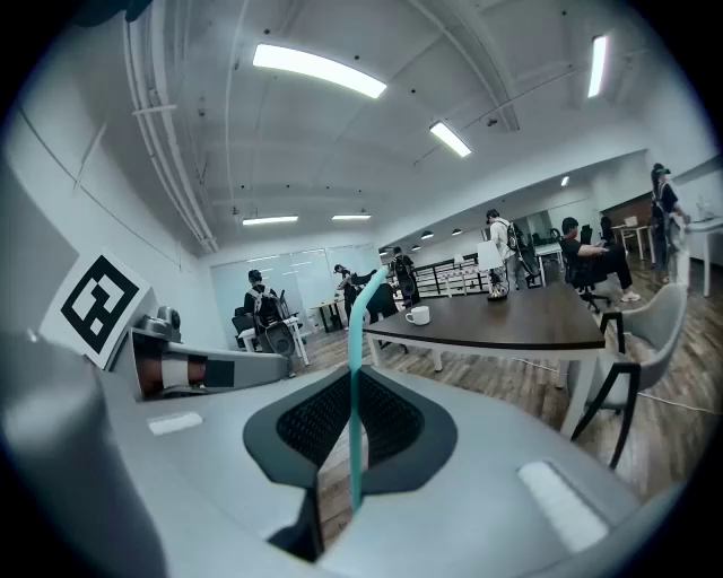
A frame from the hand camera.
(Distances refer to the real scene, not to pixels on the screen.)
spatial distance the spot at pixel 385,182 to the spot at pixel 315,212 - 2.28m.
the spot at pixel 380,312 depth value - 2.22m.
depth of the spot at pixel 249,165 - 2.54m.
